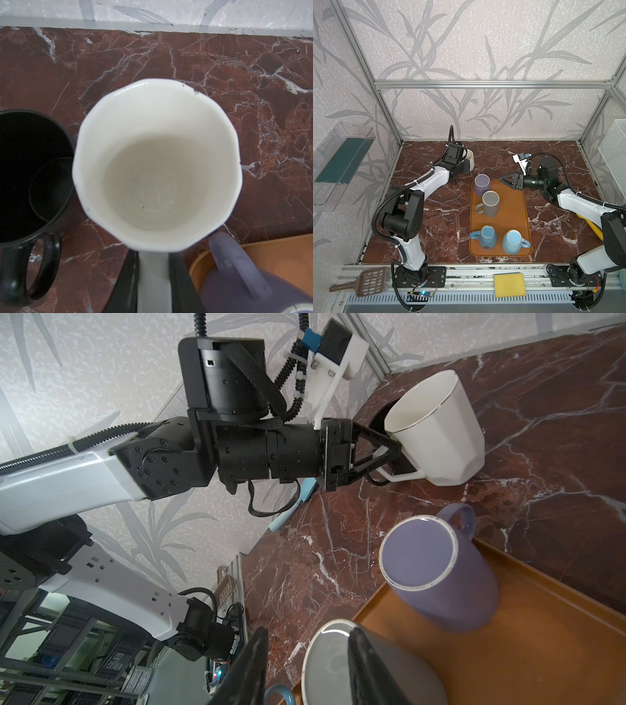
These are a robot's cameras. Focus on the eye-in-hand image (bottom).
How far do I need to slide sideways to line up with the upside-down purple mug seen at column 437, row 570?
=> right: 113 mm
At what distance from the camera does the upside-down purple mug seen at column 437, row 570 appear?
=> around 184 mm
